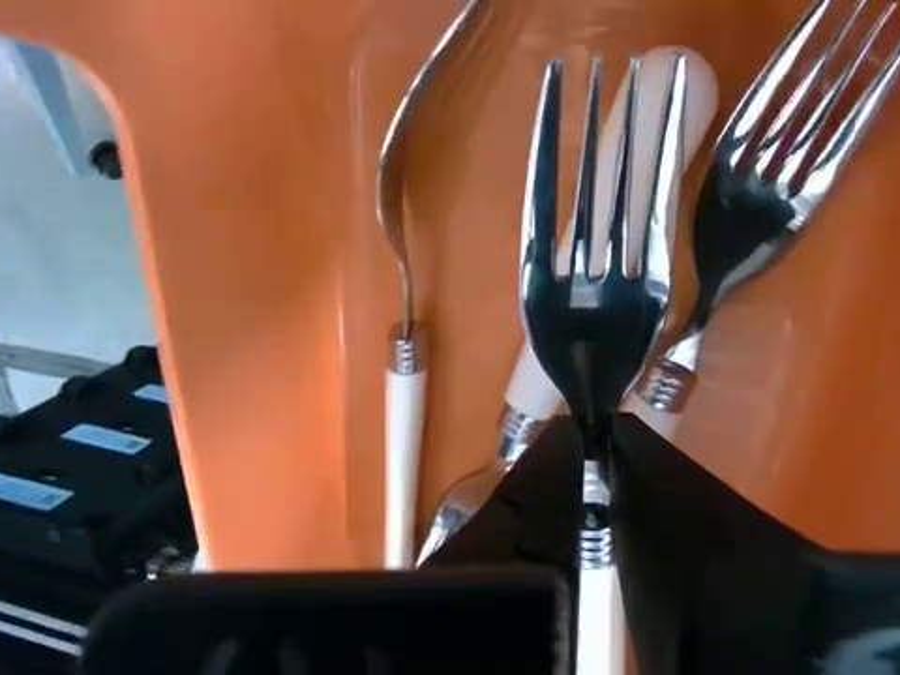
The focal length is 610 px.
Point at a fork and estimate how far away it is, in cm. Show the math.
Location: (777, 162)
Opposite edges: (708, 172), (801, 229)
Size in the image = √((801 − 708)² + (229 − 172)²) = 109 px
Actual size ≈ 2.2 cm
Depth = focal length × actual size ÷ size in the image = 610 × 2.2 ÷ 109 = 12.3 cm
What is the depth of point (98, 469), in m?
0.283
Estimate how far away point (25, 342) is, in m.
1.334
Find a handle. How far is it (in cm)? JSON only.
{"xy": [405, 385], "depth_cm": 15.2}
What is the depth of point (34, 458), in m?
0.288
